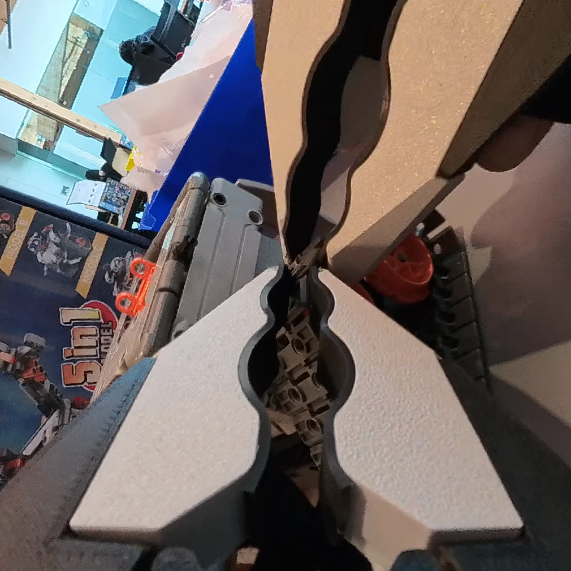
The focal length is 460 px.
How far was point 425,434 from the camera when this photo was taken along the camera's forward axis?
7.5 cm

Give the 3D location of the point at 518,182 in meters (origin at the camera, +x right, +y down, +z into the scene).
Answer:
(0.097, -0.042, 0.188)

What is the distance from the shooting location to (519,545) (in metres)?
0.058

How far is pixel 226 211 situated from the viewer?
179mm

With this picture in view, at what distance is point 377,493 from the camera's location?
65mm

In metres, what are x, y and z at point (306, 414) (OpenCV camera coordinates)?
(0.007, 0.043, 0.148)

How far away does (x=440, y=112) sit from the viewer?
0.349 feet

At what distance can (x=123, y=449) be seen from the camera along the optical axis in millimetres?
74

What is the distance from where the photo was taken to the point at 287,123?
0.453 feet

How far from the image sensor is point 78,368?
1.013ft

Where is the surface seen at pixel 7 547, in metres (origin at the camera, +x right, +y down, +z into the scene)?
(-0.037, 0.036, 0.060)

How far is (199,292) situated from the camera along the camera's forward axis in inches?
6.17
